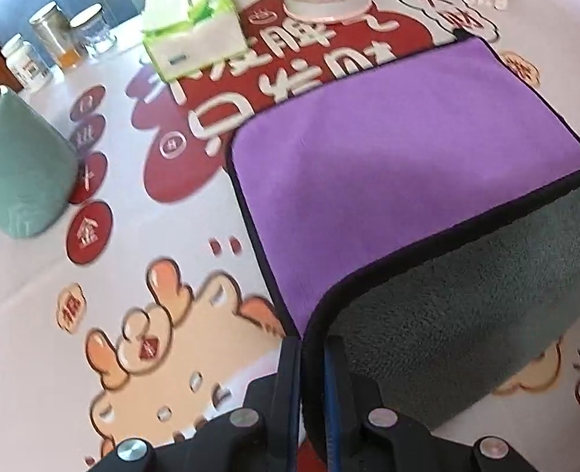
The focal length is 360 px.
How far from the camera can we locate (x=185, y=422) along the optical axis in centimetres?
19.8

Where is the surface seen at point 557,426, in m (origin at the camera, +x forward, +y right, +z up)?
(0.153, 0.166, -0.115)

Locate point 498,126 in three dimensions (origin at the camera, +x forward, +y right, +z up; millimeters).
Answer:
(248, 168, 92)

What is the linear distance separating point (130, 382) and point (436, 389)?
193 millimetres

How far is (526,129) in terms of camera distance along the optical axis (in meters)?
0.243

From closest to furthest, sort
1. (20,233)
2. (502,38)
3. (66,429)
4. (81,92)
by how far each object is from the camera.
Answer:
(66,429) < (20,233) < (502,38) < (81,92)

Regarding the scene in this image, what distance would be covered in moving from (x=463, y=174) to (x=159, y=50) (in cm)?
30.1

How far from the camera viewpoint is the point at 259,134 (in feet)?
0.919

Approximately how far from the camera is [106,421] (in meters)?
0.204

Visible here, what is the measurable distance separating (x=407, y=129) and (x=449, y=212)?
78mm

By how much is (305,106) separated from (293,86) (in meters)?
0.038

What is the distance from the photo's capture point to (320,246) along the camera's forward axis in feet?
0.749

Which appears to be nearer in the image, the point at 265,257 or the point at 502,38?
the point at 265,257

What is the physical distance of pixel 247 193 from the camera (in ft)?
0.843

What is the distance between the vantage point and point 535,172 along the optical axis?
22.5 cm

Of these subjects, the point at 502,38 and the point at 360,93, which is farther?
the point at 502,38

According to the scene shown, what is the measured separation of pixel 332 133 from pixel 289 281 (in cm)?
12.1

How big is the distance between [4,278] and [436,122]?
42.7cm

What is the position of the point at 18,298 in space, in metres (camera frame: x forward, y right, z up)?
(0.265, -0.258, -0.054)

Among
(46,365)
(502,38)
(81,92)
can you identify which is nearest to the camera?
(46,365)

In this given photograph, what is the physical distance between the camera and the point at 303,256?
228 mm

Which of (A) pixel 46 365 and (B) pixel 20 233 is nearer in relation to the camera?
(A) pixel 46 365

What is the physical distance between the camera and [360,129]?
0.265 m
